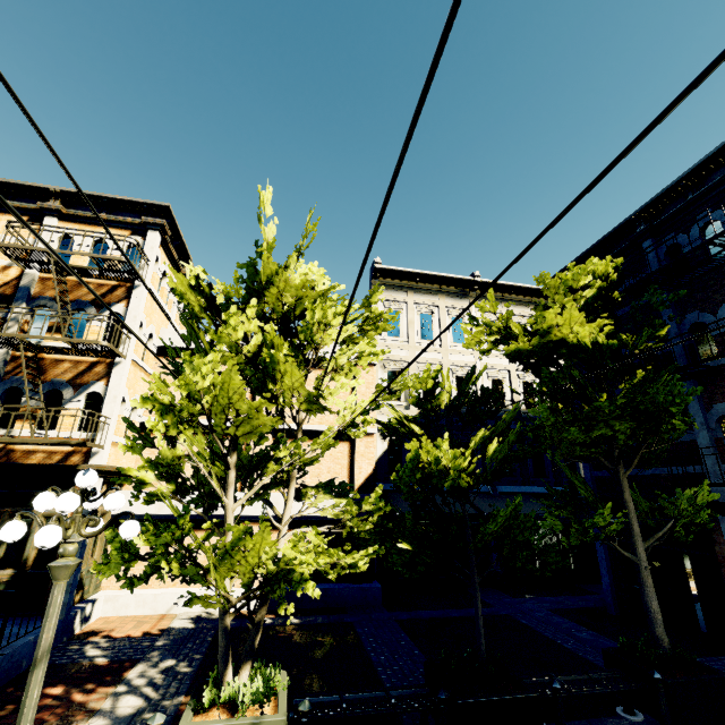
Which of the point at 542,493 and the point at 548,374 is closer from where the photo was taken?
the point at 548,374

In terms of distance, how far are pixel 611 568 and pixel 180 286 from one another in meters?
14.7

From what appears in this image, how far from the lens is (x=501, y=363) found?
1728 cm

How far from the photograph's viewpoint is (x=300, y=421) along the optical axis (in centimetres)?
682

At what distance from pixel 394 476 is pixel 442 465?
2.91ft

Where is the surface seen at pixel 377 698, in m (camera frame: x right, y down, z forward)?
(0.24, 5.16, 5.57)

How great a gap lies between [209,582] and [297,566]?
140 centimetres

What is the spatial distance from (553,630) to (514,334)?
8.28 meters

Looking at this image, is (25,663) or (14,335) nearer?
(25,663)

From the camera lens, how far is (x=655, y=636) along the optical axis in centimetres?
654

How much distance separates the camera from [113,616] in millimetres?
10266

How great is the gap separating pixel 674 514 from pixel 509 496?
7.98 meters

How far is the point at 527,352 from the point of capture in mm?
7418

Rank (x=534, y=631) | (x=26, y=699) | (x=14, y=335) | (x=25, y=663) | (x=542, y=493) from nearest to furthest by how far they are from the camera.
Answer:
(x=26, y=699)
(x=25, y=663)
(x=14, y=335)
(x=534, y=631)
(x=542, y=493)

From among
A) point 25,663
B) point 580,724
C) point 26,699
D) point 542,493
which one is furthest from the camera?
point 542,493

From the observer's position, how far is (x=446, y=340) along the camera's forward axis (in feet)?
55.8

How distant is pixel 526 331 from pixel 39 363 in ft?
42.4

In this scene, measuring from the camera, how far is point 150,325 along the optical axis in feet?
40.8

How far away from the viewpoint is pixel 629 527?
7023 mm

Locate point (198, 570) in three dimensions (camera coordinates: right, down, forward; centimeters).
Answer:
(-231, 293, 511)

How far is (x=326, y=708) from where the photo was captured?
5301mm

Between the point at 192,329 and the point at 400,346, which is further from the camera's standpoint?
the point at 400,346

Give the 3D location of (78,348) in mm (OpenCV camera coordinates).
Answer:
(-7736, -386, 9883)
